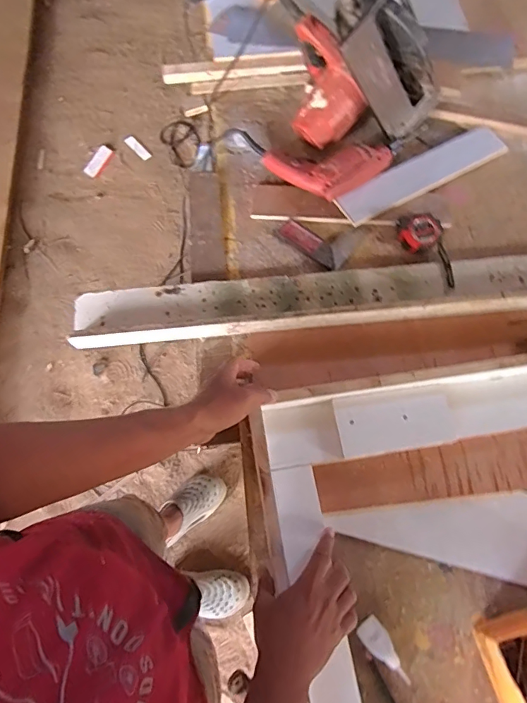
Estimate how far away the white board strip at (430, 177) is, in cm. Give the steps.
Opposite edges: (341, 212), (498, 136)
Real span ≈ 32.9 cm
Apparent span = √((498 − 341)² + (212 − 136)²) = 174 px
Focal length ≈ 460 px
Depth = focal length × real span / apparent span = 460 × 32.9 / 174 = 87.0 cm
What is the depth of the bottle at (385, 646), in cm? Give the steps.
Opposite edges: (362, 621), (410, 685)
Real span ≈ 10.4 cm
Apparent span = √((410 − 362)² + (685 − 621)²) = 80 px
Depth = focal length × real span / apparent span = 460 × 10.4 / 80 = 59.8 cm
